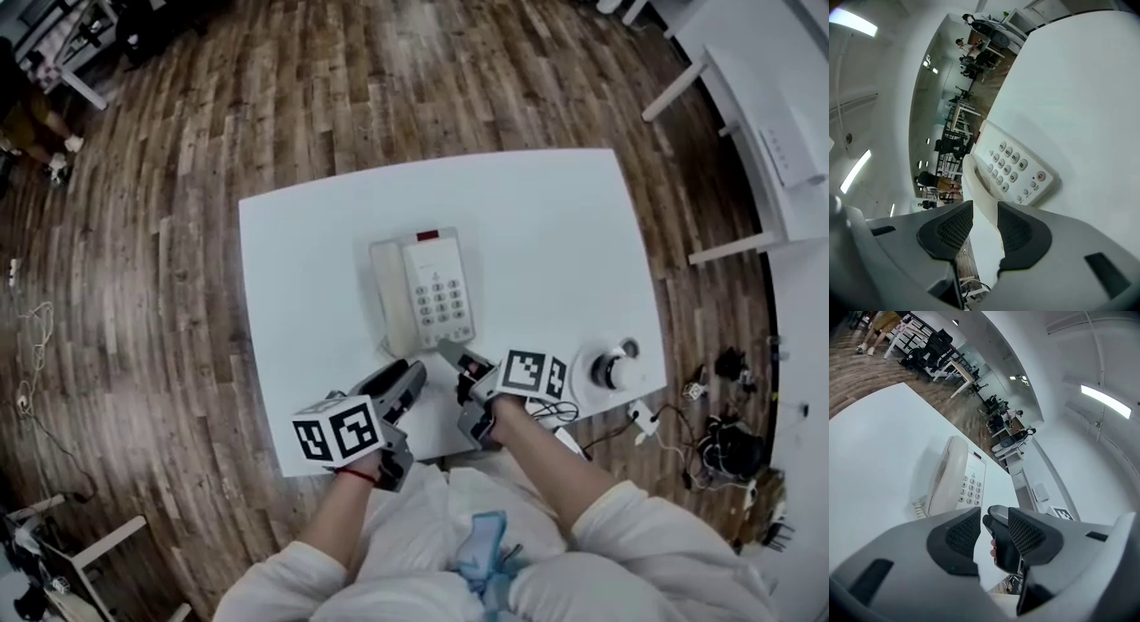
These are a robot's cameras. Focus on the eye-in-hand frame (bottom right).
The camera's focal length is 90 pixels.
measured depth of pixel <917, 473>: 0.20 m
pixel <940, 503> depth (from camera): 0.15 m
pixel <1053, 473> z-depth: 1.94 m
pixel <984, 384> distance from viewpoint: 4.63 m
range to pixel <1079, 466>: 1.54 m
